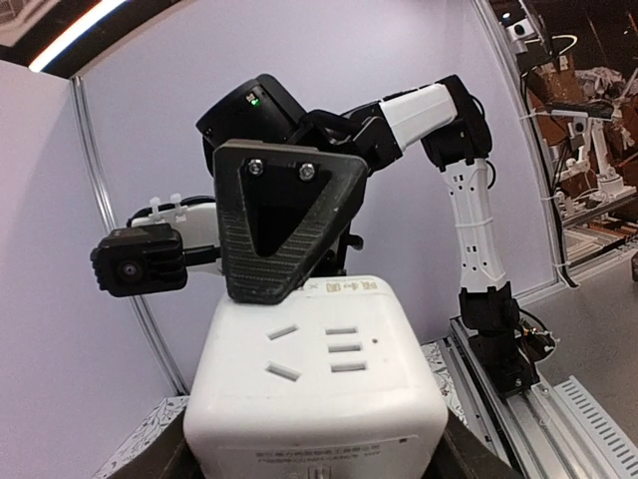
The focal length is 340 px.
How far does point column 211, row 100 lie from the point of view of this shot, in cm? I'd estimate 71.3 centimetres.
How far does point column 539, row 255 lie from the point of view of this shot, in cm? I'd estimate 65.3 centimetres.
How far does point column 330, row 293 lie from the point of view of this shot, in cm? I'd estimate 9.5 centimetres.
